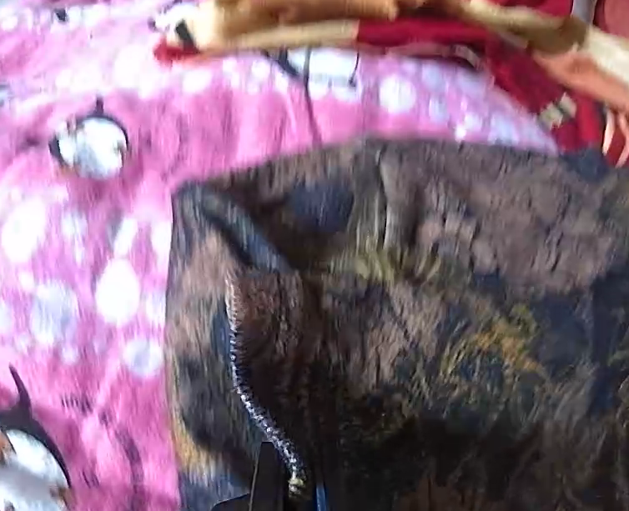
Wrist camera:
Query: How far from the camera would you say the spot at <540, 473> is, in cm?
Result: 15.4
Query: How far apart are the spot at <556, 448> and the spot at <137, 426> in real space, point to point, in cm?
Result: 14.5
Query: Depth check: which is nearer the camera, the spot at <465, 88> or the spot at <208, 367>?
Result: spot at <208, 367>
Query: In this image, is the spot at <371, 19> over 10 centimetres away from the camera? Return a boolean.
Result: True
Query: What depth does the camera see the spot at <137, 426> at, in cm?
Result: 15.6
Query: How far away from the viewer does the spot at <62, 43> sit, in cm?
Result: 31.3
